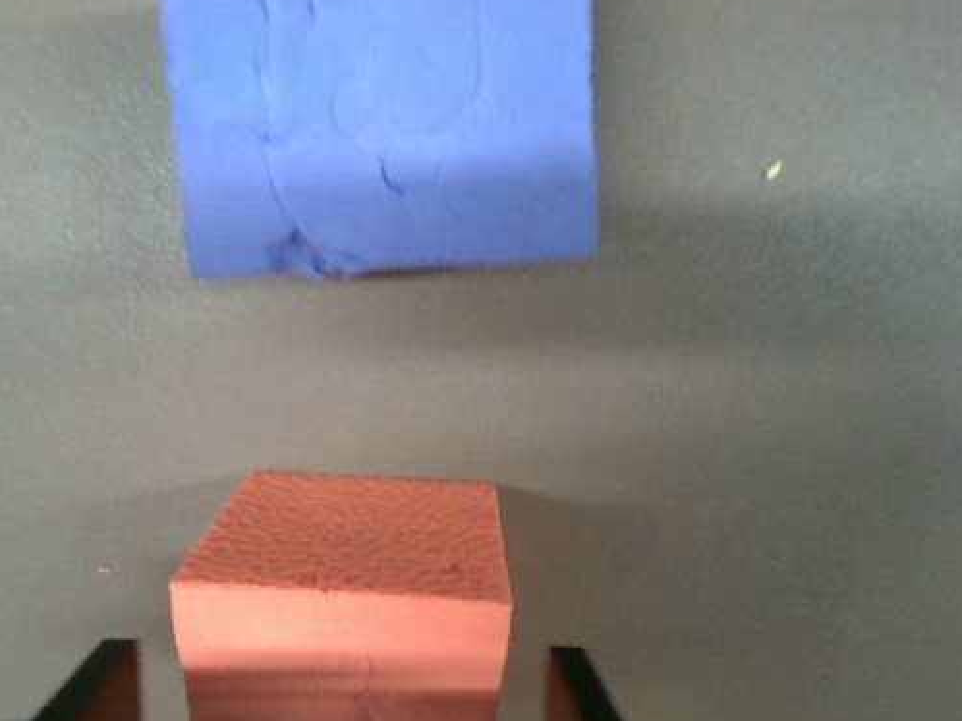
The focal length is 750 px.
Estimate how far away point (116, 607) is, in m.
0.194
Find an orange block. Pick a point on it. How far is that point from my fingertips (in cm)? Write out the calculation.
Where the fingertips would meet: at (343, 693), depth ≈ 16.4 cm
Orange block: at (342, 605), depth ≈ 12.7 cm
Forward = object depth − fingertip depth = 12.7 − 16.4 = -3.7 cm
Right of the fingertips ≈ 0.2 cm
Down from the fingertips ≈ -2.9 cm
Total distance = √(forward² + right² + down²) = √((-3.7)² + 0.2² + (-2.9)²) = 4.7 cm
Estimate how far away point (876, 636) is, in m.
0.182
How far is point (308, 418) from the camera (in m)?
0.179
